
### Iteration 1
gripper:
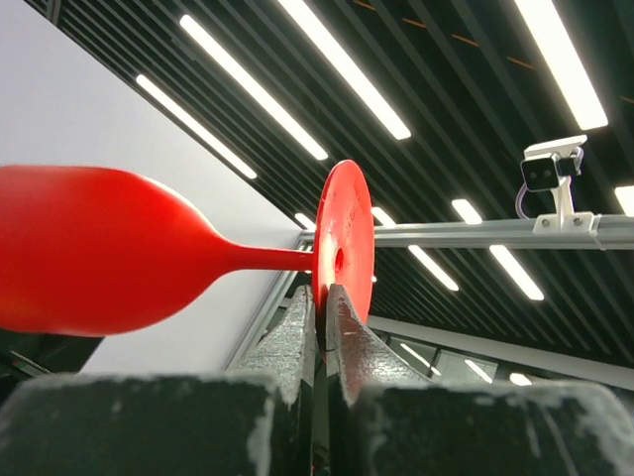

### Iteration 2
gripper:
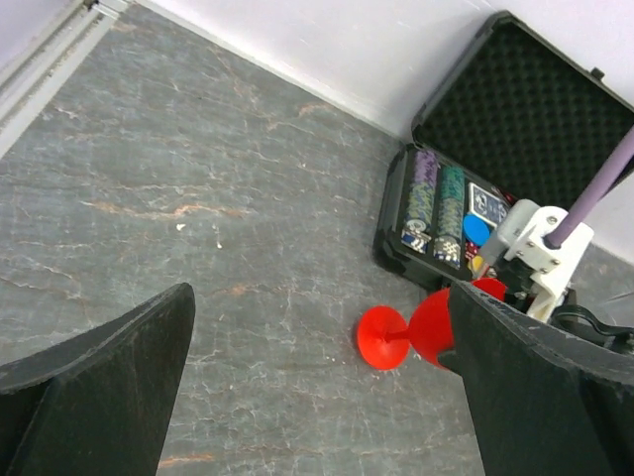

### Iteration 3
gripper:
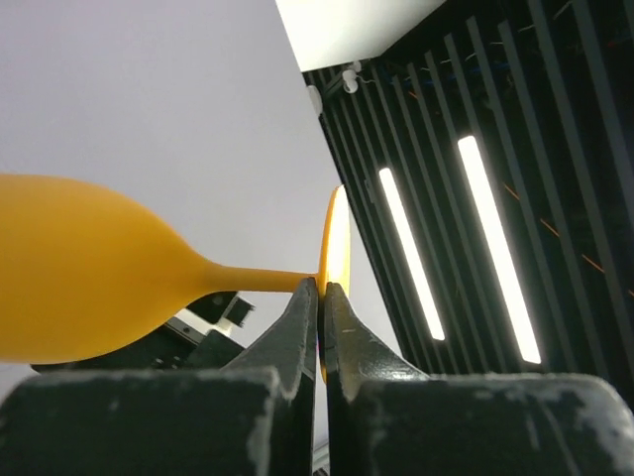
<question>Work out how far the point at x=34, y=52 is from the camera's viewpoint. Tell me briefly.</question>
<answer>Roughly 0.74 m from the viewpoint.</answer>
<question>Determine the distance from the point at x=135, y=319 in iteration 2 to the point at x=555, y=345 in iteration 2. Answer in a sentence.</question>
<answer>They're about 0.10 m apart.</answer>
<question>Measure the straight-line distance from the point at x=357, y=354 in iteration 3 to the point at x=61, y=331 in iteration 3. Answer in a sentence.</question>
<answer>That's roughly 0.13 m.</answer>
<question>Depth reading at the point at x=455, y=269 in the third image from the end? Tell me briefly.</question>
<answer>Maybe 2.95 m.</answer>
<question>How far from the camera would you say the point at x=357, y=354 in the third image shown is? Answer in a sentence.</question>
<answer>Its depth is about 0.09 m.</answer>
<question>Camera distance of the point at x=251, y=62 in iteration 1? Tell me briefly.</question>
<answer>2.33 m from the camera.</answer>
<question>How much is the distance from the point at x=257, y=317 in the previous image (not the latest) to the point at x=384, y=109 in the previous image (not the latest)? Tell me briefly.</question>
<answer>~0.43 m</answer>
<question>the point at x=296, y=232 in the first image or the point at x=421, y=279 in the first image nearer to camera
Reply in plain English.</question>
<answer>The point at x=296, y=232 in the first image, by the look of it.</answer>
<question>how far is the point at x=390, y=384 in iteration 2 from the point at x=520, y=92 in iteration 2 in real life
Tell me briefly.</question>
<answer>0.45 m</answer>
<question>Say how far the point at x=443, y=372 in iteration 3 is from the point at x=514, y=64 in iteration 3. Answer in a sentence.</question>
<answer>It's about 1.83 m.</answer>
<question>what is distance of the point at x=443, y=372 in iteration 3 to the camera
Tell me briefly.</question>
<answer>2.65 m or so.</answer>
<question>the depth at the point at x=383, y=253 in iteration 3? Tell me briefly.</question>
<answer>Around 2.89 m.</answer>
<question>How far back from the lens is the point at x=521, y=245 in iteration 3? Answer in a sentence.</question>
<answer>It's about 1.90 m away.</answer>
